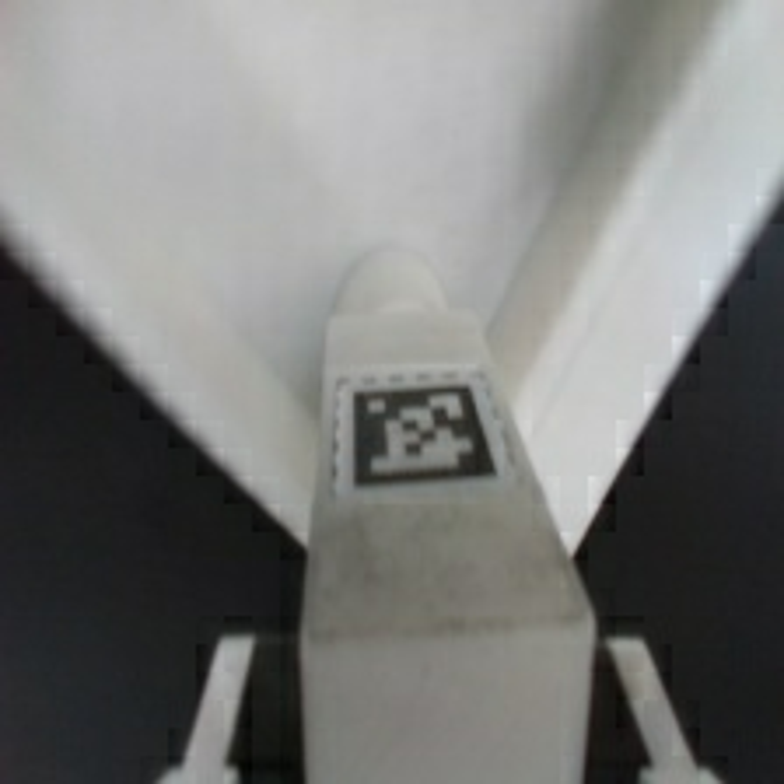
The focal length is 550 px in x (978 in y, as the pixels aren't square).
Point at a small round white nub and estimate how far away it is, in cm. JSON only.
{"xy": [386, 281], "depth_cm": 13.4}
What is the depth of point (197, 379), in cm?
11.5
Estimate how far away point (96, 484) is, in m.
0.146
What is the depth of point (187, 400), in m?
0.114
